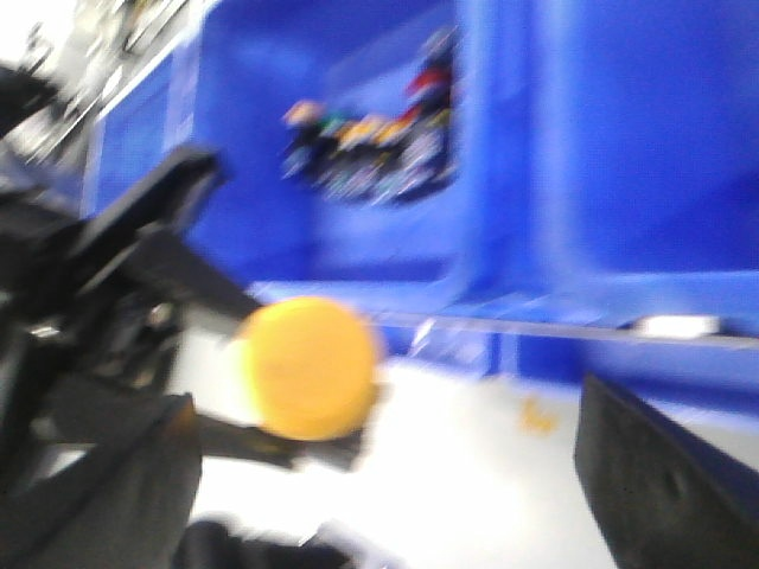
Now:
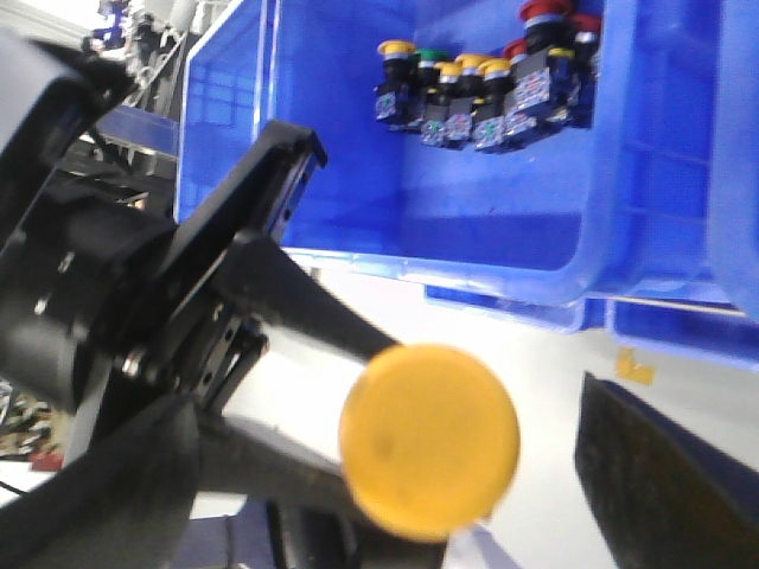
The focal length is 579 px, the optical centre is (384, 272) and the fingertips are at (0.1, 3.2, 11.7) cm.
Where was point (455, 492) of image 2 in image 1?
[329, 401]
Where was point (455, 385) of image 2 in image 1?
[325, 323]
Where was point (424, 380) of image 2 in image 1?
[299, 319]
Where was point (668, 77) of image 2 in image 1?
[517, 132]
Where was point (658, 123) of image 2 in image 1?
[509, 169]
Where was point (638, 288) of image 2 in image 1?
[507, 300]
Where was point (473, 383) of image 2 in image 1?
[340, 322]
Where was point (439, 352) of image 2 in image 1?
[314, 301]
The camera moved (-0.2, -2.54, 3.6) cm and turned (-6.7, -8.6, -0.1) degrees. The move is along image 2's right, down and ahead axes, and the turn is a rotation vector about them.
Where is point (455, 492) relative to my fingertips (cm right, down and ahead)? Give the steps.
In image 1: (329, 401)
Lens distortion: small
Without the rotation = (329, 401) rotated by (6.7, 8.6, 0.1) degrees = (416, 331)
Parallax in y = 331 - 492 = -161 px
Pixels from centre = 331 - 272 = 59 px
Depth = (focal length · move down - pixels from centre · move ahead) / parallax = (579 · (-2.54) - 59 · 3.6) / (-161) = (-1470.66 - 212.4) / (-161) = -1683.06 / (-161) = 10.5 cm
Right of the camera = (x - centre x) · depth / focal length = (455 - 384) · 10.5 / 579 = 1.3 cm
Down from the camera = (y - centre y) · depth / focal length = (492 - 272) · 10.5 / 579 = 4.0 cm
From the fingertips = (right, down, depth) - fingertips = (1.3, 4.0, 10.5) - (0.1, 3.2, 11.7) = (1.2, 0.8, -1.2) cm
Between the fingers? yes
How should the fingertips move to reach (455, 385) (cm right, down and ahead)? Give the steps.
In image 1: (325, 323)
Lens distortion: small
Without the rotation = (325, 323) rotated by (6.7, 8.6, 0.1) degrees = (412, 255)
Parallax in y = 255 - 385 = -130 px
Pixels from centre = 255 - 272 = -17 px
Depth = (focal length · move down - pixels from centre · move ahead) / parallax = (579 · (-2.54) - (-17) · 3.6) / (-130) = (-1470.66 - (-61.2)) / (-130) = -1409.46 / (-130) = 10.8 cm
Right of the camera = (x - centre x) · depth / focal length = (455 - 384) · 10.8 / 579 = 1.3 cm
Down from the camera = (y - centre y) · depth / focal length = (385 - 272) · 10.8 / 579 = 2.1 cm
From the fingertips = (right, down, depth) - fingertips = (1.3, 2.1, 10.8) - (0.1, 3.2, 11.7) = (1.2, -1.1, -0.9) cm
Between the fingers? maybe
